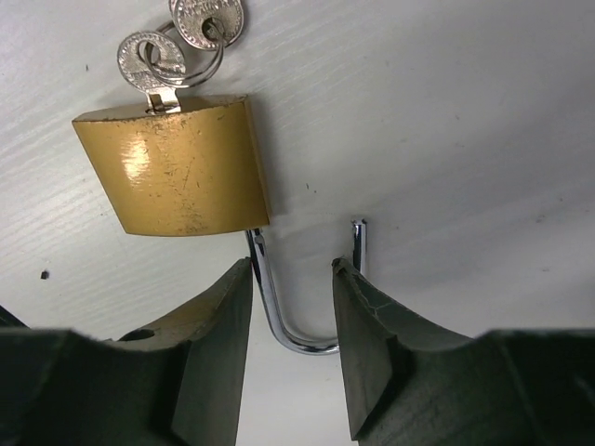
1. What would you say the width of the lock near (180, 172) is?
55 millimeters
